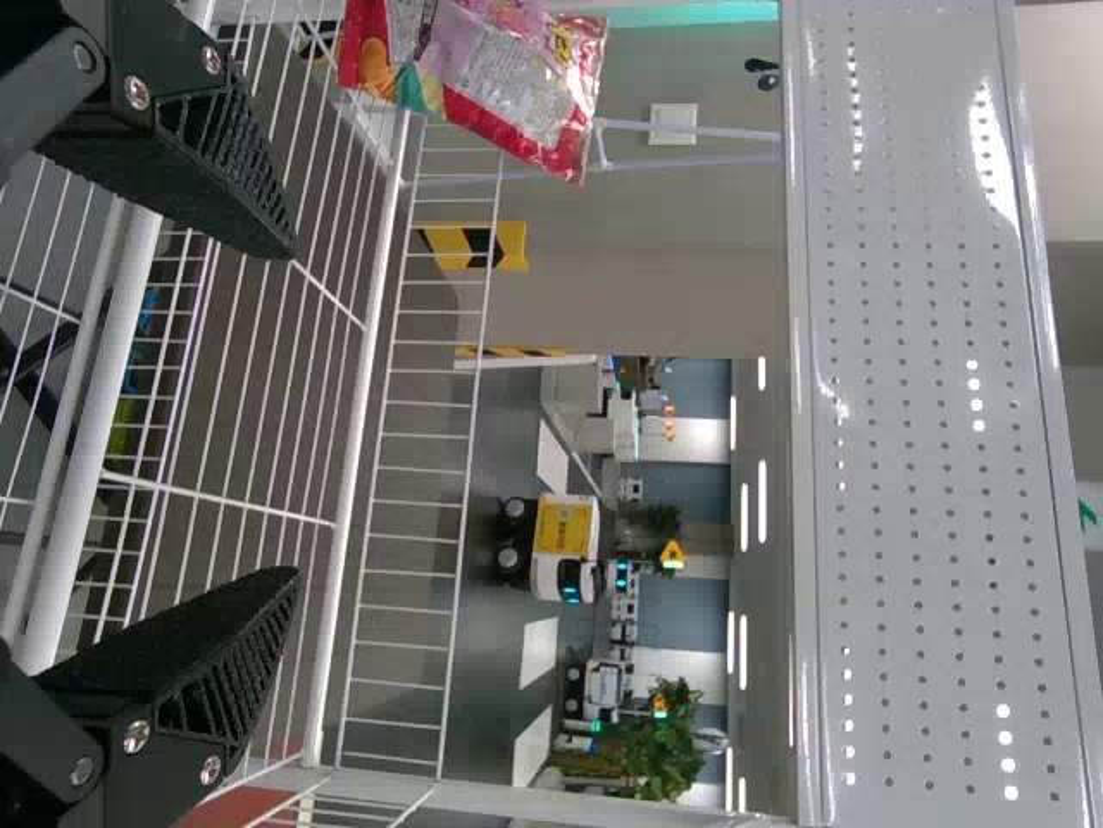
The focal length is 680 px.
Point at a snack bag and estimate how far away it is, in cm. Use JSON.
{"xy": [507, 69], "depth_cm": 53.7}
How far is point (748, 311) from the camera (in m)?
1.97
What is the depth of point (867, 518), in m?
0.48
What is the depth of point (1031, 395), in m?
0.49
